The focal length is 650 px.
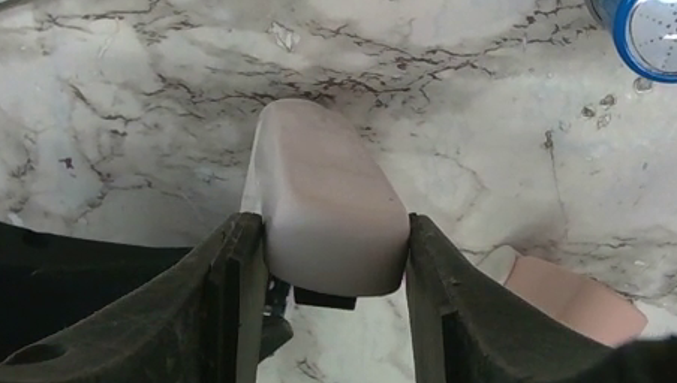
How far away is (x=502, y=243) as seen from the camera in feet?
0.802

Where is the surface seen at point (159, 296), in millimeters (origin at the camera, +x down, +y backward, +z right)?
(15, -96, -26)

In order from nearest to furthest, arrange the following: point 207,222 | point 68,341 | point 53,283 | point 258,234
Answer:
point 68,341, point 258,234, point 53,283, point 207,222

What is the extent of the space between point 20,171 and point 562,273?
226 mm

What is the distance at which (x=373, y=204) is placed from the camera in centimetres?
13.4

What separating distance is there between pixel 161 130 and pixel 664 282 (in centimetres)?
19.9

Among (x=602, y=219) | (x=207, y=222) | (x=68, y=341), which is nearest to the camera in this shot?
(x=68, y=341)

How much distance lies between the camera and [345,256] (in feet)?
0.432

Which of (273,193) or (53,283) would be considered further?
(53,283)

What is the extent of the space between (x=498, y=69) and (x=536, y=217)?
58 millimetres

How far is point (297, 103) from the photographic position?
0.738 ft

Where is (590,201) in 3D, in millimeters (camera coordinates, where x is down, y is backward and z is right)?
(3, -228, 89)

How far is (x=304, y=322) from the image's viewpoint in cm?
28.6

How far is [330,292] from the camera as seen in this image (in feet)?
0.447

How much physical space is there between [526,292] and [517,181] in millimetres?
44

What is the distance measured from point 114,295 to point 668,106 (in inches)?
7.59

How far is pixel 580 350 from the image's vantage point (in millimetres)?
72

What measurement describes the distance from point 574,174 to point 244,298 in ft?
0.480

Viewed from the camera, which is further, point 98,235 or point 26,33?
point 98,235

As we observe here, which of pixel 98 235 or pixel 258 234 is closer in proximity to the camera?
pixel 258 234

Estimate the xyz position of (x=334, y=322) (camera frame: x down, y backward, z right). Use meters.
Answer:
(0.055, -0.282, -0.001)

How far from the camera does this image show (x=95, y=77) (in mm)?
252

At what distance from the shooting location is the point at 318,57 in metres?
0.227
